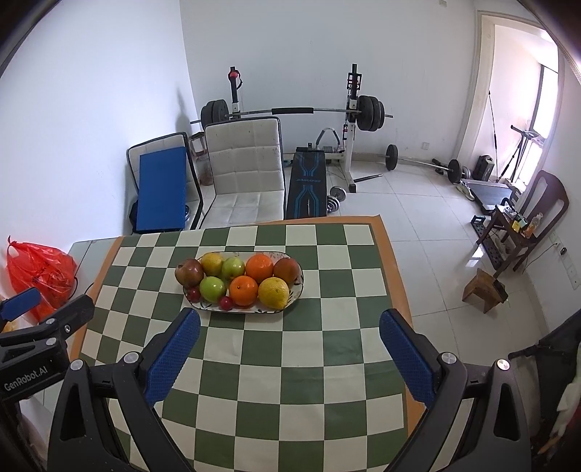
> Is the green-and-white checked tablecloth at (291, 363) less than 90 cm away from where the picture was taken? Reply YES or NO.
YES
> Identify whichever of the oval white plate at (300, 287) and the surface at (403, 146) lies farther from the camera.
the surface at (403, 146)
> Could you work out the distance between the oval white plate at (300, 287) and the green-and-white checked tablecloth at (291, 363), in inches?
6.4 in
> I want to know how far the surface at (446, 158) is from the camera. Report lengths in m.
2.175 m
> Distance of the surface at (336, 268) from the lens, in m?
0.530 m
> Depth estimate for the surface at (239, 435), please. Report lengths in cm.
29.3 cm
